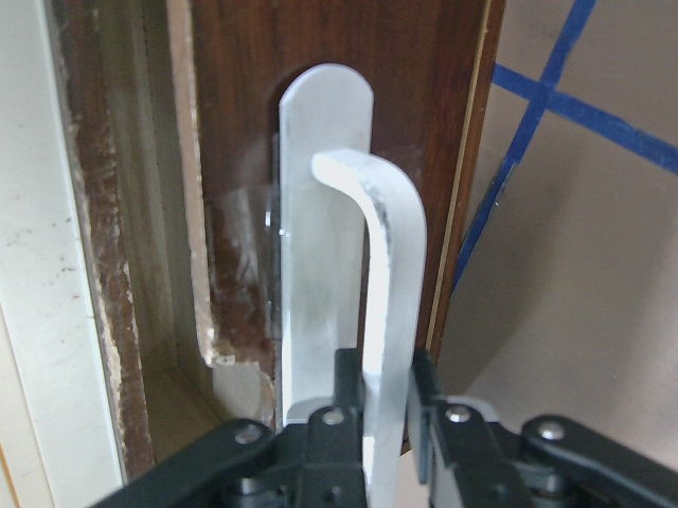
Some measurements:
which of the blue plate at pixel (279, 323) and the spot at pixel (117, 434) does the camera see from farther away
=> blue plate not visible
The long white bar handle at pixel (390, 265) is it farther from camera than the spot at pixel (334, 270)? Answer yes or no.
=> no
